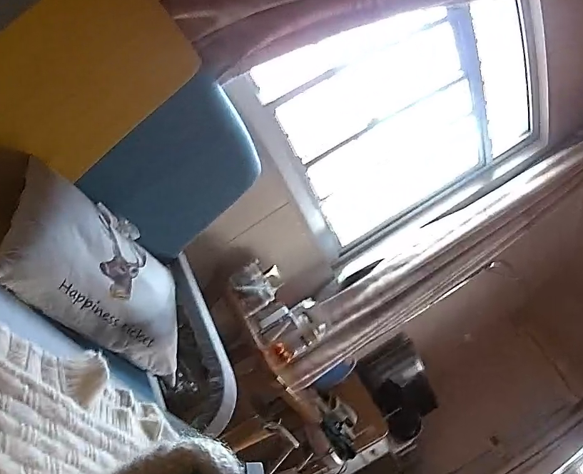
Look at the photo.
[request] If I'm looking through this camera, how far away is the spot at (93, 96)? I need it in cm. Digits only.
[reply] 87.2
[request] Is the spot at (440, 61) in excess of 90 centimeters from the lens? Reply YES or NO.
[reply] YES
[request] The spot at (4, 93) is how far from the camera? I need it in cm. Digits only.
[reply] 74.7
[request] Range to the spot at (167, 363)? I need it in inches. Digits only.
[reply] 38.4
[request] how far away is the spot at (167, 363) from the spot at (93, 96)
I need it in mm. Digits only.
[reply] 652
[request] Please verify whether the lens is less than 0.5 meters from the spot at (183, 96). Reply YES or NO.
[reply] NO
